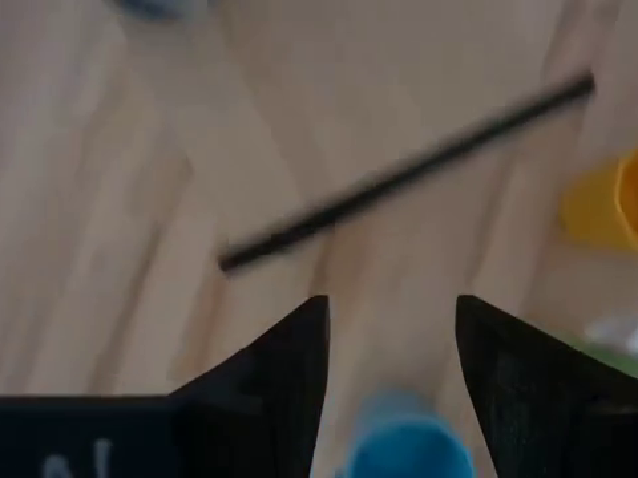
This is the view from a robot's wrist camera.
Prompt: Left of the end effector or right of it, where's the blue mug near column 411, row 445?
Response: right

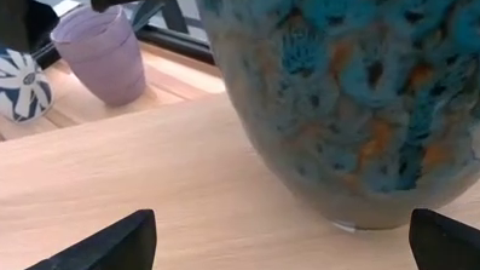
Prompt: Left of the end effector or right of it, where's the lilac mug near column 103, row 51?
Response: left

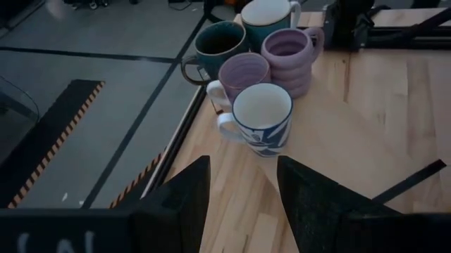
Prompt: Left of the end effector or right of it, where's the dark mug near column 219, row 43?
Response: left

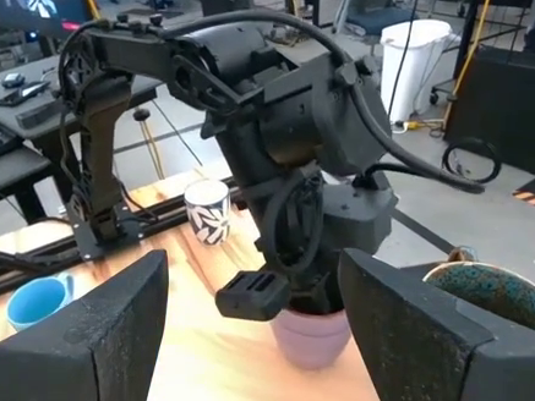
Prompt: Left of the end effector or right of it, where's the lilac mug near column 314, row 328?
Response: right

